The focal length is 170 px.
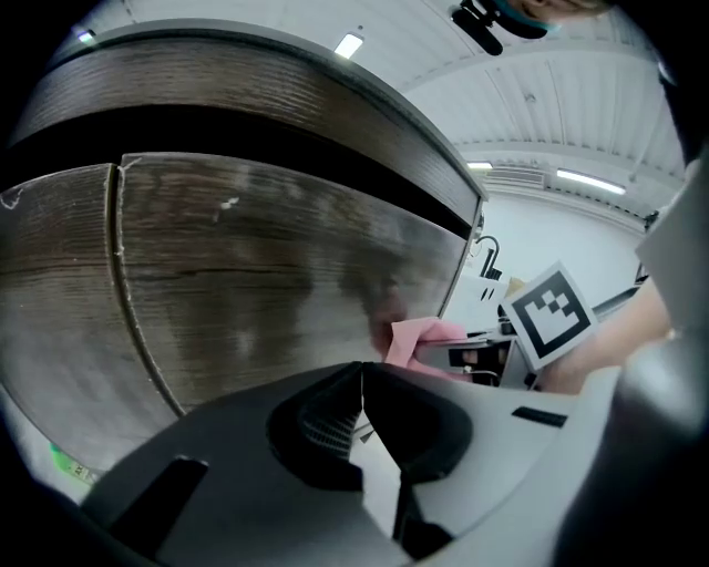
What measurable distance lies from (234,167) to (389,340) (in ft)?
0.771

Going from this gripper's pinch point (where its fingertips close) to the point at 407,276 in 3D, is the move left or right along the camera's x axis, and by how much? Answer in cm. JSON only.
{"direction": "right", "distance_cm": 4.8}

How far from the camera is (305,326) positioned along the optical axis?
13.7 cm

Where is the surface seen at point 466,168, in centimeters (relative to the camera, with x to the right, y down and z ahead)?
(13.6, -14.3, 16.3)

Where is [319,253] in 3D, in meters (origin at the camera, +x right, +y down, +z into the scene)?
(-0.027, -0.022, 0.119)

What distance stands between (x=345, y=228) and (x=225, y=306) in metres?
0.100

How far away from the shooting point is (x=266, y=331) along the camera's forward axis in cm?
11.8

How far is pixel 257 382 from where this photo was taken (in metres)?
0.131

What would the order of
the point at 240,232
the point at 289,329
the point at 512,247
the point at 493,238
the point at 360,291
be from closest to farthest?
the point at 240,232 < the point at 289,329 < the point at 360,291 < the point at 493,238 < the point at 512,247

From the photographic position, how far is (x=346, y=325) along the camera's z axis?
0.535 ft

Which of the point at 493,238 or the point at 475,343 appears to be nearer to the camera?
the point at 475,343

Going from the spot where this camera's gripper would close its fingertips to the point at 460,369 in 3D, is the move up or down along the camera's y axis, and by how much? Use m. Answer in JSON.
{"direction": "down", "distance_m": 0.037}

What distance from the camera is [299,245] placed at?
0.108 metres

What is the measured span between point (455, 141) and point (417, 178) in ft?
13.511

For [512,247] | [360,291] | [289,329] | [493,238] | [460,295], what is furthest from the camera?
[512,247]

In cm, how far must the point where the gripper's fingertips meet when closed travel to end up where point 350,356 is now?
8.6

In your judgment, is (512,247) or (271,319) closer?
(271,319)

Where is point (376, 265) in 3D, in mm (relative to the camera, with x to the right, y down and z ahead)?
(17, -17, 153)

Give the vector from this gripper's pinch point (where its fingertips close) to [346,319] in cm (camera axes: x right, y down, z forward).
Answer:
(-1.9, -1.9, 5.0)

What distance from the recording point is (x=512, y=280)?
8.433 feet

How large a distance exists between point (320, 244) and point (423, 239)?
0.389 ft

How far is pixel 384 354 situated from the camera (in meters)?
0.231

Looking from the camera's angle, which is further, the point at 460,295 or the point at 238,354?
the point at 460,295

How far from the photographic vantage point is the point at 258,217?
0.288 feet

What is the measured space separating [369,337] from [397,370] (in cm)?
9.9

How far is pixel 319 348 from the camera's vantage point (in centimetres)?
15.6

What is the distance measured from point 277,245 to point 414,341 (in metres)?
0.183
